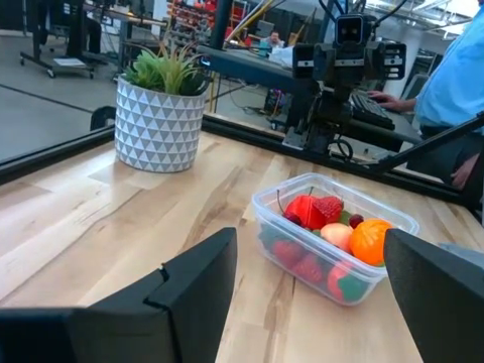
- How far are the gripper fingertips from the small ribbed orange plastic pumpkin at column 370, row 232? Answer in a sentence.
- The gap between the jaw tips and the small ribbed orange plastic pumpkin at column 370, row 232 is about 25.4 cm.
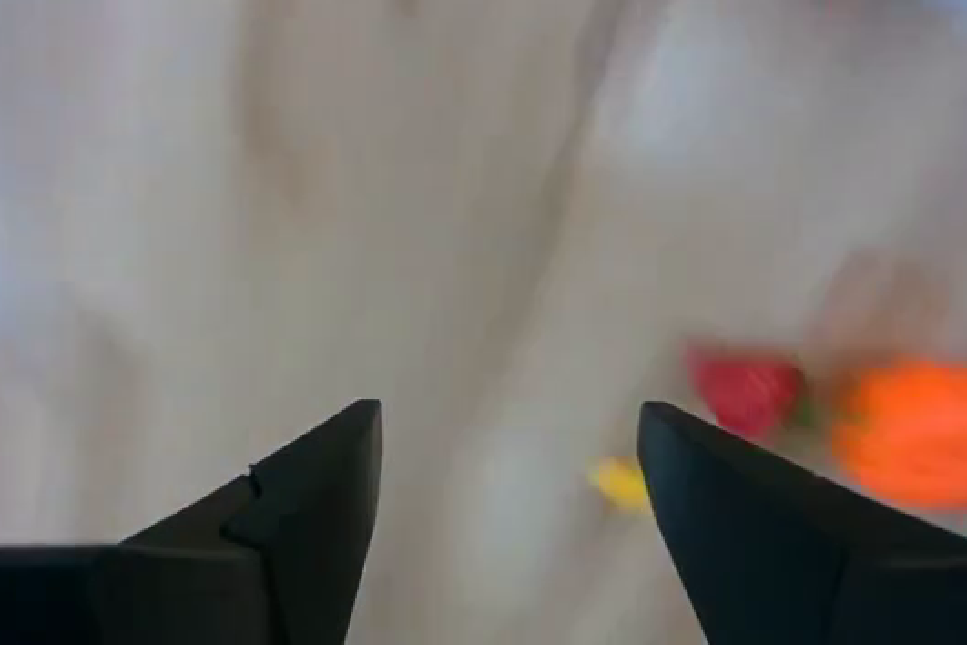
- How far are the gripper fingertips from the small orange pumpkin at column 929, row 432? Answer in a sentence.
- The gap between the jaw tips and the small orange pumpkin at column 929, row 432 is about 15.6 cm.
